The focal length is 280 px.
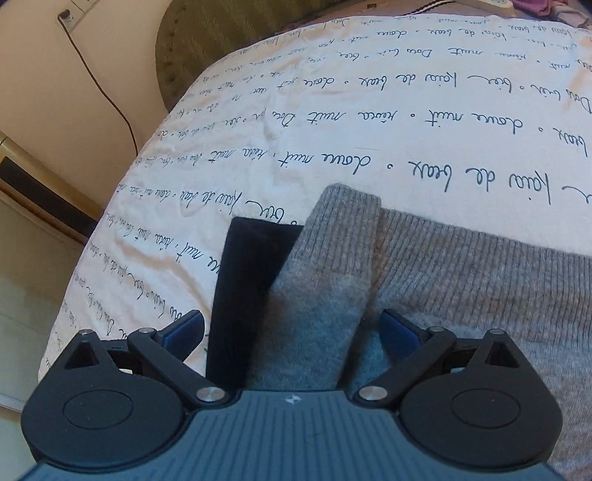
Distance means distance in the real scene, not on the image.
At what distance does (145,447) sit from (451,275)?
0.452 ft

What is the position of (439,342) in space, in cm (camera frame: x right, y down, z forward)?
(4.6, 2.9, 7.5)

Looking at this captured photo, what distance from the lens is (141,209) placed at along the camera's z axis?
1.264 ft

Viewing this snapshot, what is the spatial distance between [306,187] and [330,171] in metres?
0.03

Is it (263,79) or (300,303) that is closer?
(300,303)

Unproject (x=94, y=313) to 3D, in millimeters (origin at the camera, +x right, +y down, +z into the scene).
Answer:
(-310, 99, 337)

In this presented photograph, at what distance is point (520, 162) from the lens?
0.511 ft

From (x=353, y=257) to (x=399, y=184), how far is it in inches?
4.01

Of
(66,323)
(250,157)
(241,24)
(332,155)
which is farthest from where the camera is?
(241,24)

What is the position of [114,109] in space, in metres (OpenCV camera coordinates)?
(-0.559, -0.434, 0.642)

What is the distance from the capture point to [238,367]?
0.425 feet

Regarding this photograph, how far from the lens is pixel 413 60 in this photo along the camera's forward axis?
0.26 m

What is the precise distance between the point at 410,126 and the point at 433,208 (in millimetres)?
96

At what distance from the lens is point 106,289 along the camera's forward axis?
345 millimetres

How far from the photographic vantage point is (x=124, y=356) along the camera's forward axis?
0.07 meters

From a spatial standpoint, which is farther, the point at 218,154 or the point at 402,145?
the point at 218,154

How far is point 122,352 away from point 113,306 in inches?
12.47

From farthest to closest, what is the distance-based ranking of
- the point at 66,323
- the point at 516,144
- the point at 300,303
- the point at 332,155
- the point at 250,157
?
the point at 66,323, the point at 250,157, the point at 332,155, the point at 516,144, the point at 300,303

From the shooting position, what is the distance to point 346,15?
558mm

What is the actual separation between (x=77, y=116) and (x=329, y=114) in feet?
2.67

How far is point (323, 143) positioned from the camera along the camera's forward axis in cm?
26.4

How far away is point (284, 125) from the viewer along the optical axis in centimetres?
30.7

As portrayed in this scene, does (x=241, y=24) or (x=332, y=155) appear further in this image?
(x=241, y=24)
